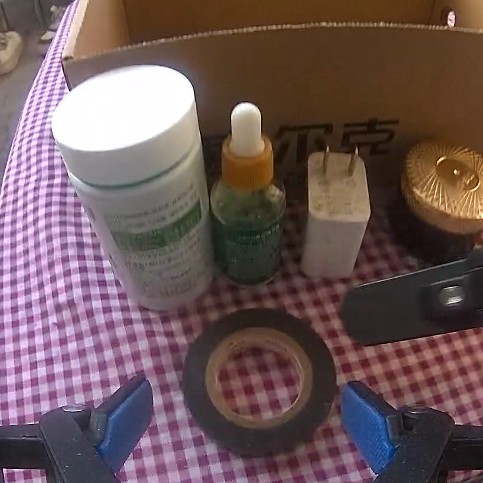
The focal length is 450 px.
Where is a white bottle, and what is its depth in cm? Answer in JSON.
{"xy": [138, 178], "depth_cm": 13.7}
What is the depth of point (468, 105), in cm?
19.9
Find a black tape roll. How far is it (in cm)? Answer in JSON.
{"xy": [259, 380], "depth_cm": 18.7}
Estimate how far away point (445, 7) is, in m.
0.323
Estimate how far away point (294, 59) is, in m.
0.165
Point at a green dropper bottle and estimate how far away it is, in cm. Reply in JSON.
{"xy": [247, 208], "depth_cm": 17.3}
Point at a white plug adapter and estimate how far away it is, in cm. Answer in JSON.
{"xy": [335, 211], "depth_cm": 18.4}
